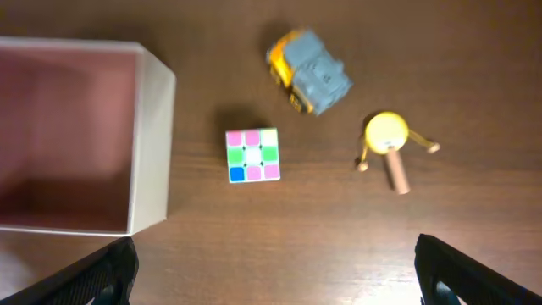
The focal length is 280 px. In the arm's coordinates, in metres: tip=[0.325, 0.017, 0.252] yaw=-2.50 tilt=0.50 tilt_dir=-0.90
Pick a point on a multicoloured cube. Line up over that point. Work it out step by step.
Multicoloured cube: at (251, 144)
Spot straight below the gripper: (272, 192)
Error right in the picture ≈ -0.024 m
Error up in the picture ≈ 0.057 m
Picture right, in the arm's axes = (cos(yaw), sin(yaw)) = (cos(-2.50), sin(-2.50)) = (-0.801, -0.598)
Picture up, in the arm's axes = (-sin(yaw), cos(yaw)) = (0.598, -0.801)
Move = error right × picture right + error up × picture up = -0.024 × (-0.801, -0.598) + 0.057 × (0.598, -0.801) = (0.053, -0.031) m
Goal = tip + move = (0.325, 0.017) + (0.053, -0.031) = (0.378, -0.014) m
Length of the move = √(0.053² + (-0.031)²) = 0.061 m
Already lined up (within 0.02 m)? 0.061 ≥ 0.02, so no
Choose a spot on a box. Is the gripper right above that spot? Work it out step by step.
Box: at (87, 90)
Spot straight below the gripper: (272, 192)
Error right in the picture ≈ -0.250 m
Error up in the picture ≈ 0.135 m
Picture right, in the arm's axes = (cos(yaw), sin(yaw)) = (cos(-2.50), sin(-2.50)) = (-0.801, -0.598)
Picture up, in the arm's axes = (-sin(yaw), cos(yaw)) = (0.598, -0.801)
Move = error right × picture right + error up × picture up = -0.250 × (-0.801, -0.598) + 0.135 × (0.598, -0.801) = (0.281, 0.041) m
Goal = tip + move = (0.325, 0.017) + (0.281, 0.041) = (0.606, 0.058) m
Length of the move = √(0.281² + 0.041²) = 0.284 m
Lined up (within 0.02 m)? 0.284 ≥ 0.02, so no
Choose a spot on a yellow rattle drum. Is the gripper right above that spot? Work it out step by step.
Yellow rattle drum: at (386, 134)
Spot straight below the gripper: (272, 192)
Error right in the picture ≈ 0.143 m
Error up in the picture ≈ 0.075 m
Picture right, in the arm's axes = (cos(yaw), sin(yaw)) = (cos(-2.50), sin(-2.50)) = (-0.801, -0.598)
Picture up, in the arm's axes = (-sin(yaw), cos(yaw)) = (0.598, -0.801)
Move = error right × picture right + error up × picture up = 0.143 × (-0.801, -0.598) + 0.075 × (0.598, -0.801) = (-0.070, -0.146) m
Goal = tip + move = (0.325, 0.017) + (-0.070, -0.146) = (0.255, -0.129) m
Length of the move = √((-0.070)² + (-0.146)²) = 0.162 m
Lined up (within 0.02 m)? 0.162 ≥ 0.02, so no
